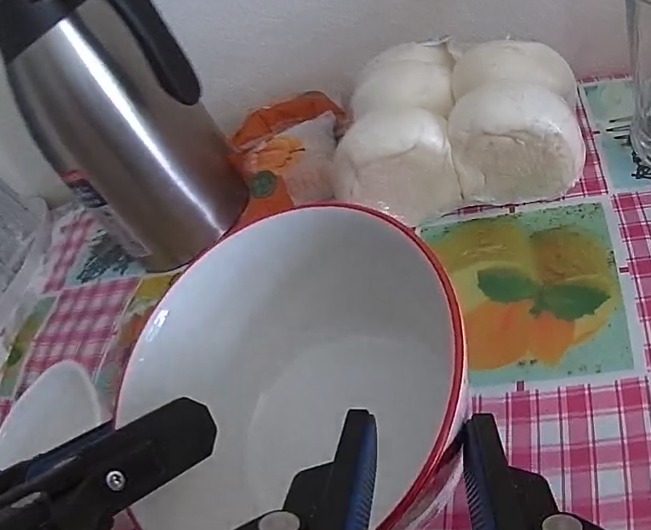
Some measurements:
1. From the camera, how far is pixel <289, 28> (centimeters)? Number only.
42
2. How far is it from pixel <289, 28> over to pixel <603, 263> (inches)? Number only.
13
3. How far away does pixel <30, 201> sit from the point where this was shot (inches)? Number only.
24
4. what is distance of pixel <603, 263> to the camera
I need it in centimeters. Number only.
25
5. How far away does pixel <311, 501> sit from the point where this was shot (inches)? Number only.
4
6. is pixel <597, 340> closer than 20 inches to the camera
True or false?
true
